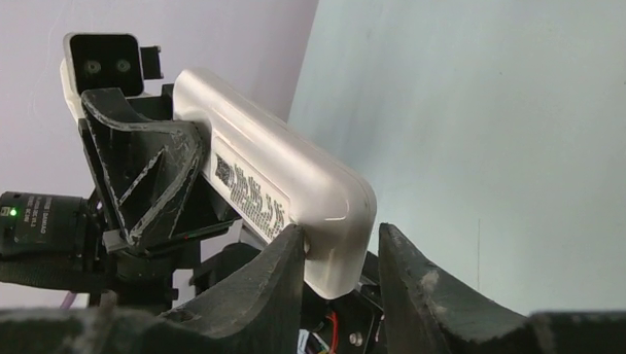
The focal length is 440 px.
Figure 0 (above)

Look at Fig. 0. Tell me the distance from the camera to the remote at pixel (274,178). The remote at pixel (274,178) sits about 16 cm away.
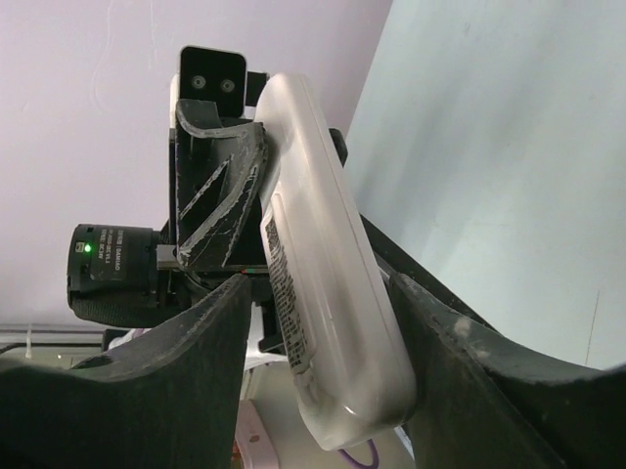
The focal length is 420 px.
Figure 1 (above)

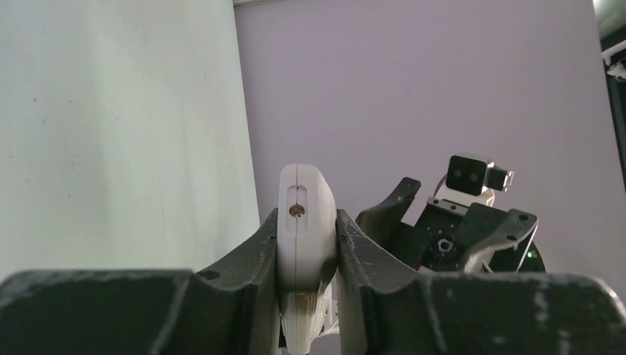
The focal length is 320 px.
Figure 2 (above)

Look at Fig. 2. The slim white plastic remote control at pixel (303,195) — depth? Depth: 11 cm.
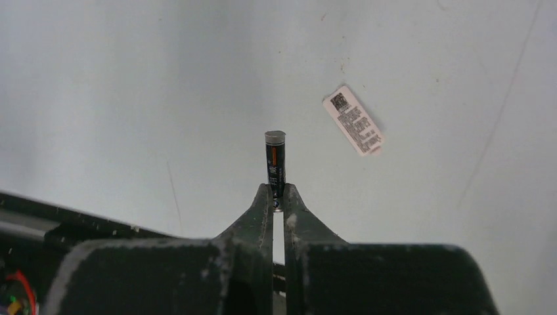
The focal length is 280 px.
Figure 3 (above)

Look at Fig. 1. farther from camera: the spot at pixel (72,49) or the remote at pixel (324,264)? That would be the spot at pixel (72,49).
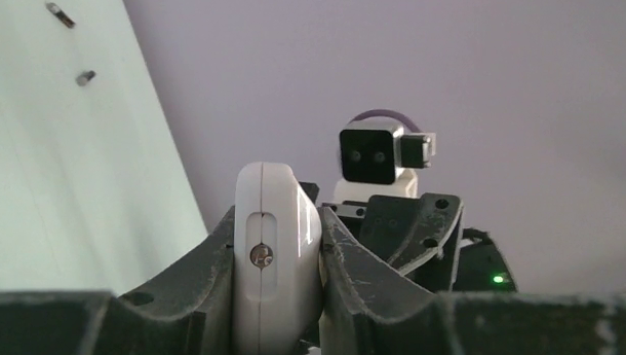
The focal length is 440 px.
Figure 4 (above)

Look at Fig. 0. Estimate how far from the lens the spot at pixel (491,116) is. About 36 cm from the camera.
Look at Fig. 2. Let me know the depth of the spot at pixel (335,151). It's roughly 86 cm from the lens.
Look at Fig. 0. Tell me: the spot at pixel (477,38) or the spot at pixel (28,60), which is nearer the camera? The spot at pixel (477,38) is nearer.
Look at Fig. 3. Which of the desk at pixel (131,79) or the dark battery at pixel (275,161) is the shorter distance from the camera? Looks like the dark battery.
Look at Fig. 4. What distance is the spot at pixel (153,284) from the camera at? About 8 cm from the camera.
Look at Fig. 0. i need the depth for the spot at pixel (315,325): Close to 49 cm.
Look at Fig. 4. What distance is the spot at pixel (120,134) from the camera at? Its depth is about 60 cm.
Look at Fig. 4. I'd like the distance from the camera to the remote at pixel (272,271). Somewhere near 10 cm.
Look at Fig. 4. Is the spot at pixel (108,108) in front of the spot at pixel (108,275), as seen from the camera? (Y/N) N.
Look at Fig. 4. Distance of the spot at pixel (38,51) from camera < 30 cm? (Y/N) N.
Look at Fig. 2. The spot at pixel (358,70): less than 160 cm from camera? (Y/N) Y.
